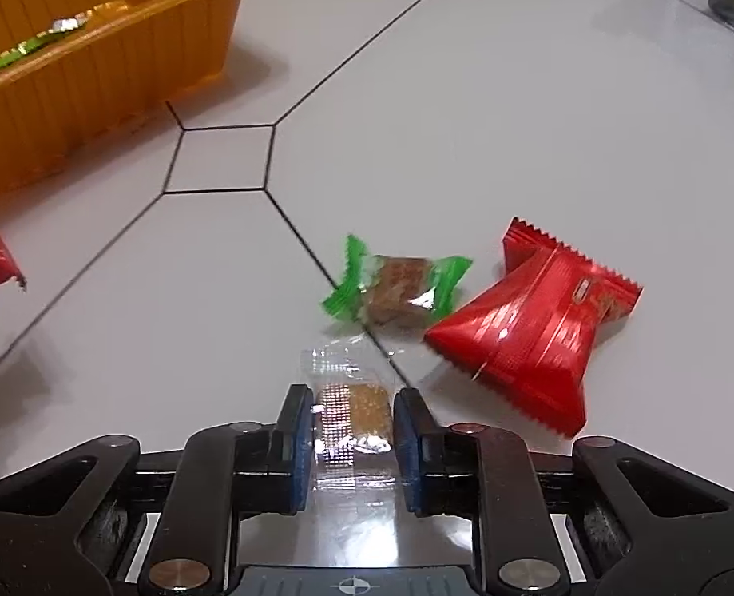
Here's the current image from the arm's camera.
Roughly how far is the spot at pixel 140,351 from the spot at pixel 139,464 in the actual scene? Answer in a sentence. The estimated distance from the spot at pixel 139,464 to the spot at pixel 140,351 is 11.4 cm.
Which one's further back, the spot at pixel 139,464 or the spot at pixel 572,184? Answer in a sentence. In this photo, of the spot at pixel 139,464 and the spot at pixel 572,184, the more distant one is the spot at pixel 572,184.
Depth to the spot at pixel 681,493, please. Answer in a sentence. Along the camera's viewing axis, the spot at pixel 681,493 is 7.5 cm out.
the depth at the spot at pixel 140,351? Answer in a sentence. The z-distance from the camera to the spot at pixel 140,351 is 19.5 cm.
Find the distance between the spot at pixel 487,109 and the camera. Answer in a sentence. The spot at pixel 487,109 has a depth from the camera of 27.6 cm.
